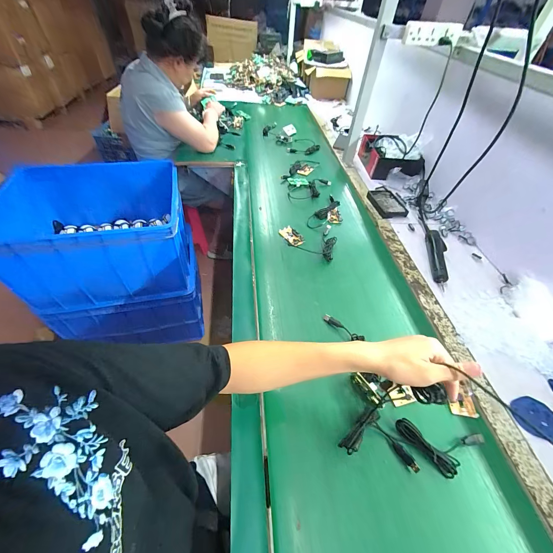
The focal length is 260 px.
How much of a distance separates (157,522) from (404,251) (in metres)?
0.82

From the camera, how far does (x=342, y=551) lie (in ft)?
1.22

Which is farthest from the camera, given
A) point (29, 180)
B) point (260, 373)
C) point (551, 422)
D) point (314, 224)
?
point (29, 180)

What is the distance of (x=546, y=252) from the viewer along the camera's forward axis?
0.76 metres

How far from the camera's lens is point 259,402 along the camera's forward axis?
18.15 inches

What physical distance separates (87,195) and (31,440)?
4.548ft

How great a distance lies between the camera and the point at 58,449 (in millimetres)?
187

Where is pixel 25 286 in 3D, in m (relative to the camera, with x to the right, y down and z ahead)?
(-0.857, 0.036, 0.873)

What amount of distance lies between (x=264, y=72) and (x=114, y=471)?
2.56m

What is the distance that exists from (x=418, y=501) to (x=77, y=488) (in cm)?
46.3

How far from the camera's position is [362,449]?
440 mm

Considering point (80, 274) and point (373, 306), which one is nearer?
point (373, 306)

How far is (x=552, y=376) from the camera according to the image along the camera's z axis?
0.56 m

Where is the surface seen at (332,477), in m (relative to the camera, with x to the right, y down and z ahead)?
(0.093, 0.331, 0.424)

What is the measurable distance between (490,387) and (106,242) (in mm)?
1087

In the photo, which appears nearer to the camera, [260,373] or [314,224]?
[260,373]

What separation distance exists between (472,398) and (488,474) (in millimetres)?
124

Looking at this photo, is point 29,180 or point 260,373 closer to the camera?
point 260,373

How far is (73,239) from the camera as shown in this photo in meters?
0.81

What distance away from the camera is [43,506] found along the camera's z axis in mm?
163

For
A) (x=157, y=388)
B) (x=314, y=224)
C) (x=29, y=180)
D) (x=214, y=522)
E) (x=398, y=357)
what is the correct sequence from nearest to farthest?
(x=157, y=388) → (x=398, y=357) → (x=214, y=522) → (x=314, y=224) → (x=29, y=180)

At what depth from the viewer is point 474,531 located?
0.38 metres

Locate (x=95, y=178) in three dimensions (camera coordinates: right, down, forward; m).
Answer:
(-0.836, -0.454, 1.200)
